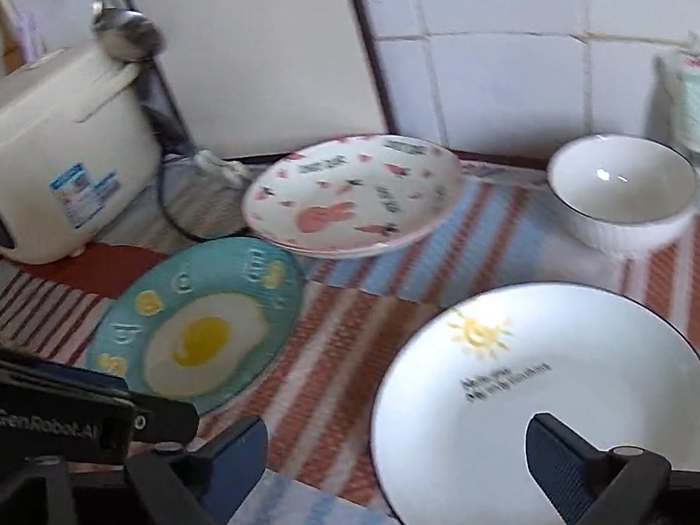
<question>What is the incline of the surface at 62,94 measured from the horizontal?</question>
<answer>~80°.</answer>
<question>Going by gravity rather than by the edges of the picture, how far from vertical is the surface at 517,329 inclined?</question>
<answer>~50°.</answer>
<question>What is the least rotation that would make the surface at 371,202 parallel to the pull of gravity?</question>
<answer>~83°.</answer>
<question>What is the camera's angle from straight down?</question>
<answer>~50°.</answer>
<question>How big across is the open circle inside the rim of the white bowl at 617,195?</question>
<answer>~10.9 cm.</answer>
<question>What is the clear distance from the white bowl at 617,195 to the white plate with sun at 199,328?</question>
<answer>~20.0 cm.</answer>
